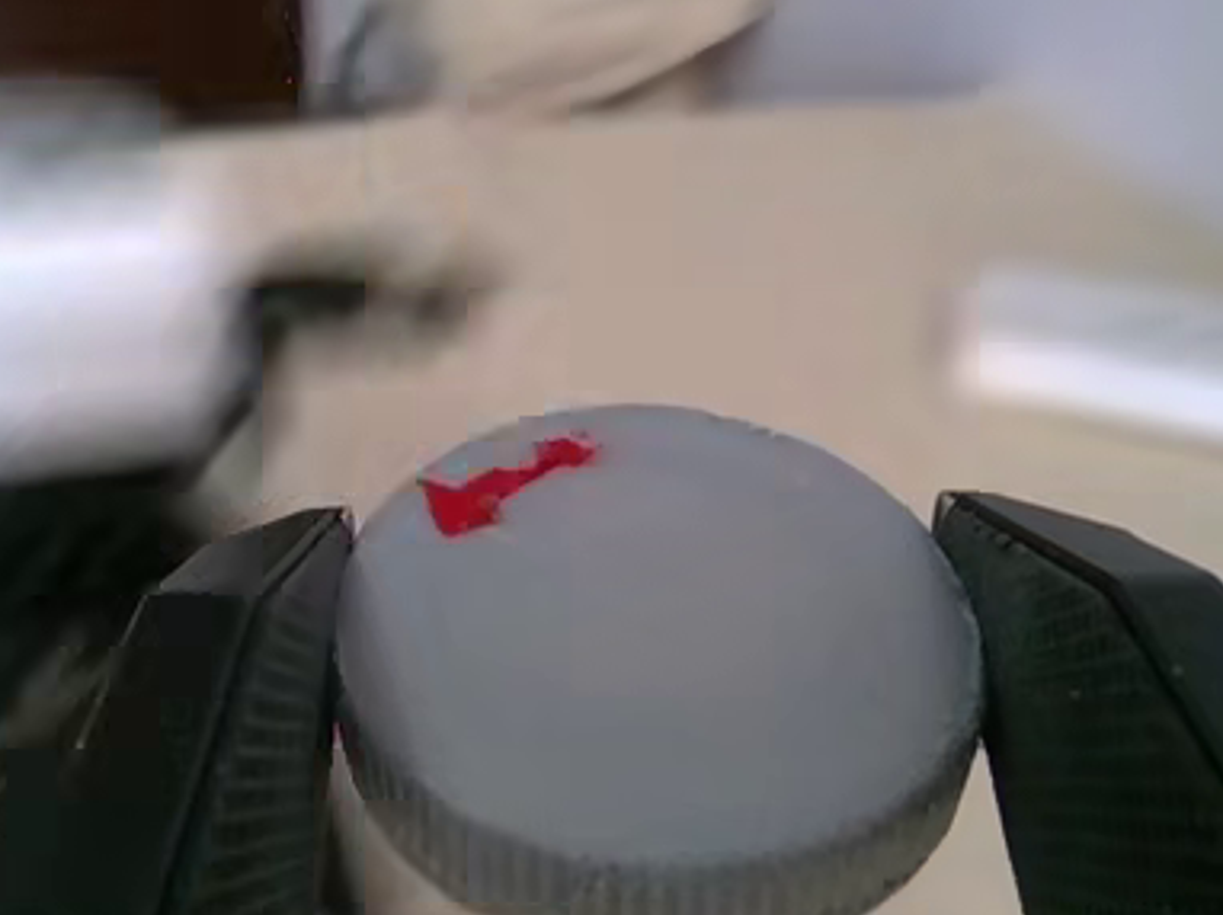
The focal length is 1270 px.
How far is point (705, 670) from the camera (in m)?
0.090
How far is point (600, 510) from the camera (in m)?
0.104
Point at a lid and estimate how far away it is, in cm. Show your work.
Location: (654, 670)
Opposite edges: (340, 681), (981, 681)
Size in the image = 981 - 340 = 641 px
True size ≈ 4.6 cm
Distance = focal length * true size / size in the image = 1270 * 4.6 / 641 = 9.1 cm
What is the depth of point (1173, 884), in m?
0.066
